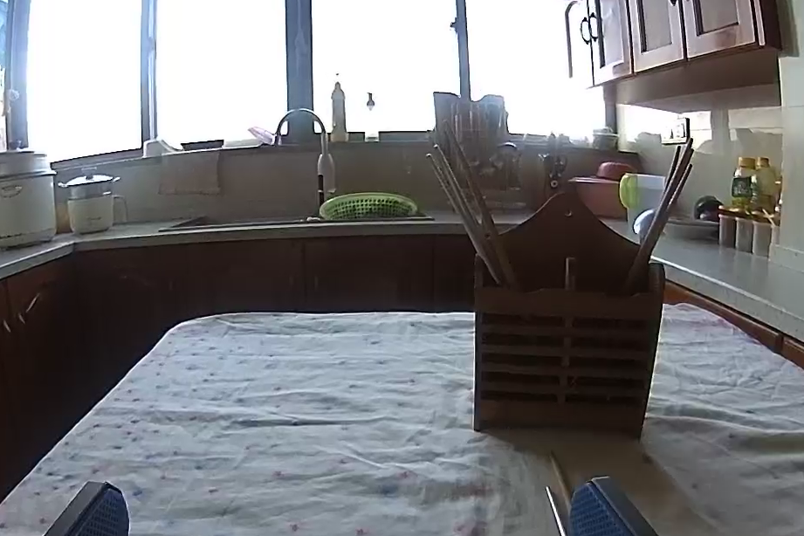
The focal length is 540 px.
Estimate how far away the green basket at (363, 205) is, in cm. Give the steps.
True size ≈ 28.3 cm
Edge pixels: (321, 206), (417, 206)
Size in the image = 417 − 321 = 96 px
Distance = focal length × true size / size in the image = 540 × 28.3 / 96 = 159.2 cm
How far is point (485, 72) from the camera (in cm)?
195.1
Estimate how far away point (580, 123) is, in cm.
196.3
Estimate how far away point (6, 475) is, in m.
1.065
